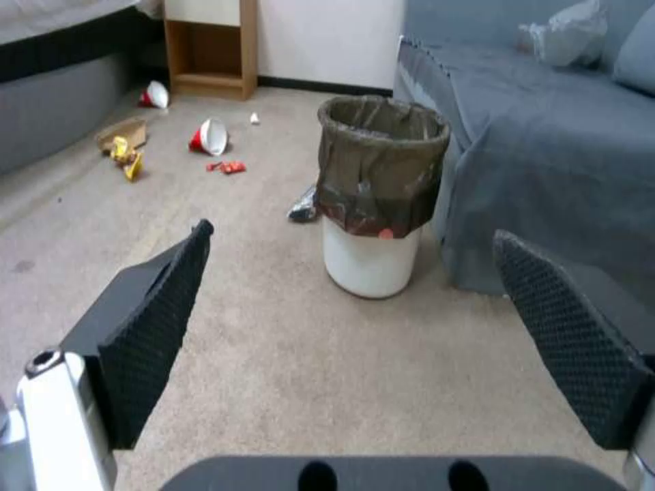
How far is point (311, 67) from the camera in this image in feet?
6.165

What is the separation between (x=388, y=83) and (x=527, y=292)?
6.438 ft

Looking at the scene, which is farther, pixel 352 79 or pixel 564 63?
pixel 352 79

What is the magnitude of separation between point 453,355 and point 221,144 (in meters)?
0.913

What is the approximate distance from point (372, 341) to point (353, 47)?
1.569 m

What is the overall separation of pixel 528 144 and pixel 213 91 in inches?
59.44

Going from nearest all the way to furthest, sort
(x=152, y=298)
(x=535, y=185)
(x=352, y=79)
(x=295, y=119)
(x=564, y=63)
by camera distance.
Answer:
1. (x=152, y=298)
2. (x=535, y=185)
3. (x=564, y=63)
4. (x=295, y=119)
5. (x=352, y=79)

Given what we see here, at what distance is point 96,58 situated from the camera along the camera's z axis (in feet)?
4.024

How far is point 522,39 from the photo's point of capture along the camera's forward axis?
128.4 centimetres

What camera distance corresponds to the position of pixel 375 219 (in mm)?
564

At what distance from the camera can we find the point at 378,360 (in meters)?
0.548

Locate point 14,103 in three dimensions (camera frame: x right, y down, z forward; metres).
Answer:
(-0.878, -0.300, 0.917)

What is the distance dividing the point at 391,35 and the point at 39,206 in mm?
1646

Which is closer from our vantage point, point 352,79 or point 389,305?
point 389,305

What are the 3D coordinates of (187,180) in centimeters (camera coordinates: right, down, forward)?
(-41.9, -14.8, 98.5)

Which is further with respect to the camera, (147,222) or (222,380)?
(147,222)

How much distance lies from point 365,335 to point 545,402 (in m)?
0.287

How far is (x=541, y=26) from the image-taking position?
120.0 cm

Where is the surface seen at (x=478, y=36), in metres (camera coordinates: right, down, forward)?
(0.740, -0.779, 1.625)

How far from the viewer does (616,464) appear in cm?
44.9

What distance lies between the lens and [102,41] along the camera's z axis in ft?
4.019

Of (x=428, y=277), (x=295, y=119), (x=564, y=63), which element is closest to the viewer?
(x=428, y=277)

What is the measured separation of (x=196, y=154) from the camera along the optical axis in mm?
1125
